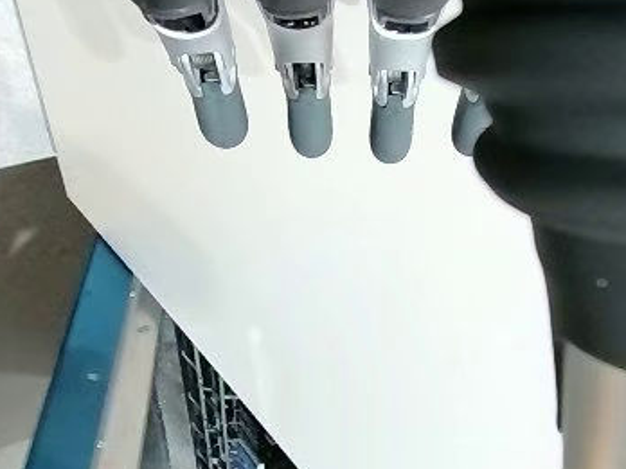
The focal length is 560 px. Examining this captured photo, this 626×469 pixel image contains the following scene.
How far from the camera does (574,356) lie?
6.9cm

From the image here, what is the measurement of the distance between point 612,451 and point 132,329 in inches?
17.60

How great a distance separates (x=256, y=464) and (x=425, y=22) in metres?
0.598

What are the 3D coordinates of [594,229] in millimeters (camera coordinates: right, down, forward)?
(29, -1, 57)

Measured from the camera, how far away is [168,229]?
47.8 cm

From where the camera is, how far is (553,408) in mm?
222

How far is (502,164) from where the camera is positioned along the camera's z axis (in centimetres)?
6.3

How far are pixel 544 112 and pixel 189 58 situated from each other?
118 millimetres

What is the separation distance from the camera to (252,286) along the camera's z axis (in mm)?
401

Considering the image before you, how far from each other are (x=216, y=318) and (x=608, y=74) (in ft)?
1.493

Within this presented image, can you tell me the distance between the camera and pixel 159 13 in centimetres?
13.1

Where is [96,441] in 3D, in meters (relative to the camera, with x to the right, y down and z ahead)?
(-0.137, 0.132, 0.362)

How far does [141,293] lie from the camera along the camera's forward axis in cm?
52.0

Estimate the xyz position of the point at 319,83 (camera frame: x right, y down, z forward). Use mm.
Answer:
(2, -46, 174)

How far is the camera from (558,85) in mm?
53

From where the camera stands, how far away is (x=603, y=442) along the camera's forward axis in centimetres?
6.9
